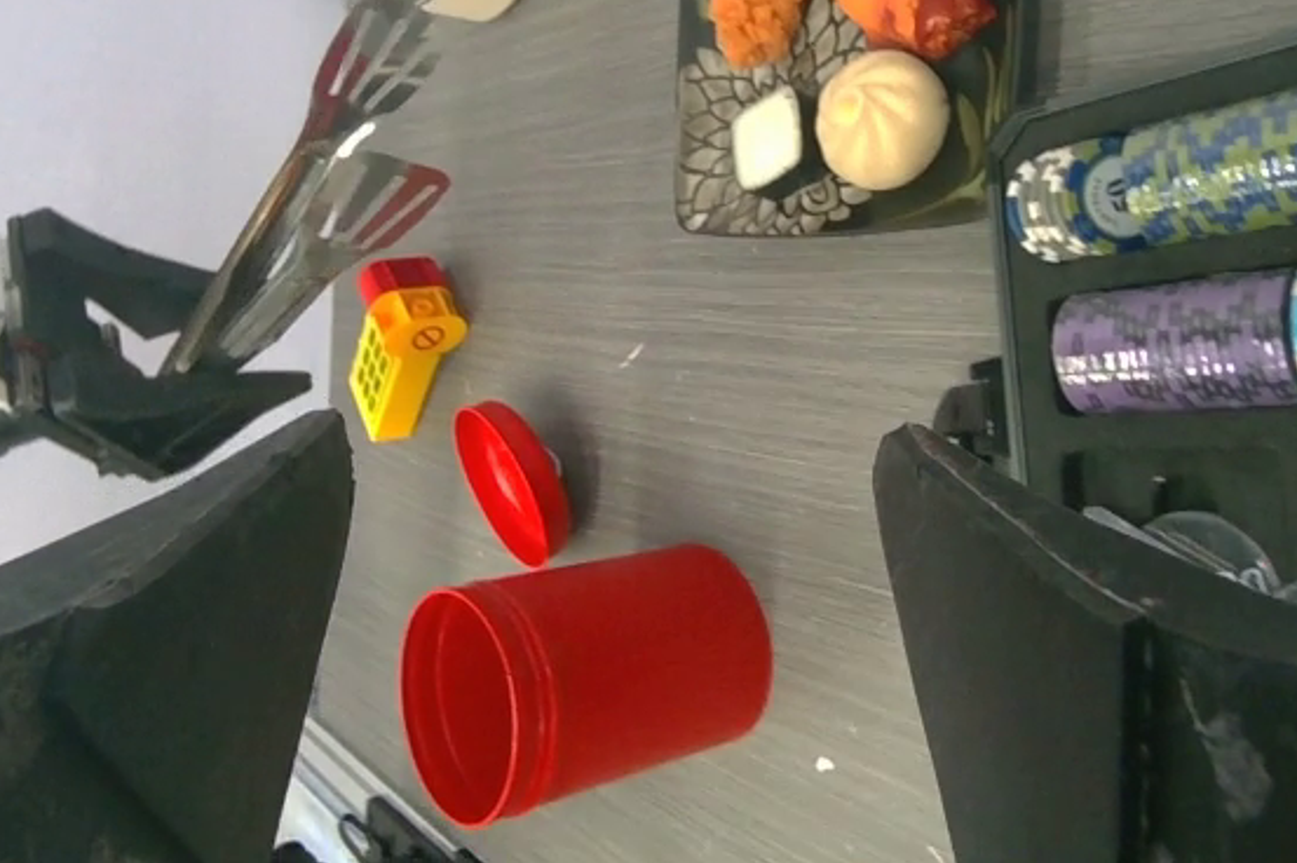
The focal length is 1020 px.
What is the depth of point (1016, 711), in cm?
9.5
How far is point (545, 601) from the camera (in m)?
0.46
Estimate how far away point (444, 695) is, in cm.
49.9
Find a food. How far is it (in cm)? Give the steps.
Pixel: (880, 111)
Edges: (826, 162), (936, 79)
Apparent span = √((936 - 826)² + (162 - 79)²) = 138 px
True span ≈ 5.7 cm
Distance = focal length × true span / apparent span = 1020 × 5.7 / 138 = 42.1 cm
